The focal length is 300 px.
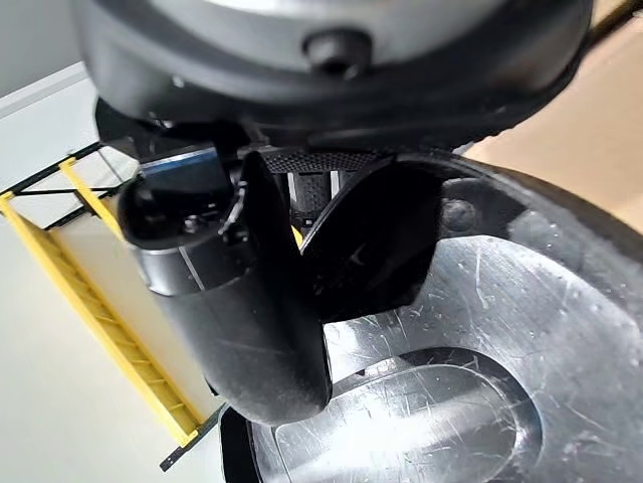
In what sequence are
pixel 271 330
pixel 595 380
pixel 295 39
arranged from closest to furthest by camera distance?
pixel 295 39 < pixel 271 330 < pixel 595 380

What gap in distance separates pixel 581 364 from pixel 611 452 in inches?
1.08

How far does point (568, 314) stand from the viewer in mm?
88

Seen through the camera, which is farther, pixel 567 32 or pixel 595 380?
pixel 595 380

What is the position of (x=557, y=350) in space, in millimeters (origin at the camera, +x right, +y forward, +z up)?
(72, 92, -30)

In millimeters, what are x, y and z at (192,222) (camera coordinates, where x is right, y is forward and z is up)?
(-23, 54, 6)

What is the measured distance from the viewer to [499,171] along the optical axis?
72 mm

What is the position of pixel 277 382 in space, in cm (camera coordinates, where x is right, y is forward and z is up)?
(-1.0, 7.2, -3.1)

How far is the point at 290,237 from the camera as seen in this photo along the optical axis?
7.1cm

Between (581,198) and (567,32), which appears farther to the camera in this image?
(581,198)

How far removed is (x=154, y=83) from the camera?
4.7 centimetres

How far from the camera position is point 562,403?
9.4 cm

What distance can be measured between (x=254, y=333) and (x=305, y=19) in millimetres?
54

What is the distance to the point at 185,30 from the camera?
42 mm

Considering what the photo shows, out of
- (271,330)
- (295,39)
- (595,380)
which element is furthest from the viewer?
(595,380)

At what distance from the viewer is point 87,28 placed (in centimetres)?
4.3

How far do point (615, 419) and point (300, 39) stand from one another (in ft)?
0.419

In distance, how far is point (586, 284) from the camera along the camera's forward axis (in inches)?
3.32

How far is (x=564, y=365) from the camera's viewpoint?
9.3cm

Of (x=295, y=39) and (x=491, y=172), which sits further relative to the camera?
(x=491, y=172)

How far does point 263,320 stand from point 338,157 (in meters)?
0.043

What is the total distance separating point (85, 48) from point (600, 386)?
14.7 cm
